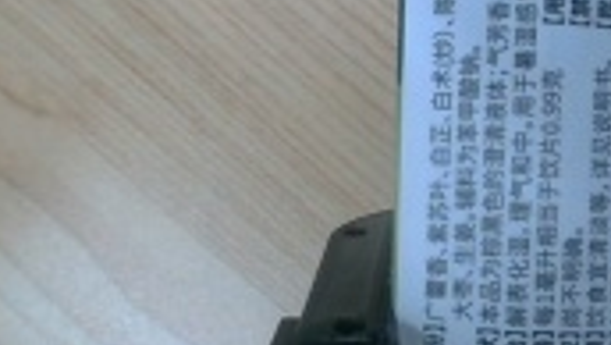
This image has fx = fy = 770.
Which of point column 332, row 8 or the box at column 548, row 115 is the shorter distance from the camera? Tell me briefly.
The box at column 548, row 115, I think.
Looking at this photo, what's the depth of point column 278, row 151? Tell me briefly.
Estimated at 17.1 cm.
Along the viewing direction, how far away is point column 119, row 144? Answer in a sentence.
That's 17.6 cm.
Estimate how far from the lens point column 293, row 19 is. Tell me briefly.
Close to 17.2 cm.
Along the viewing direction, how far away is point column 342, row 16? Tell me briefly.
Somewhere near 17.1 cm.
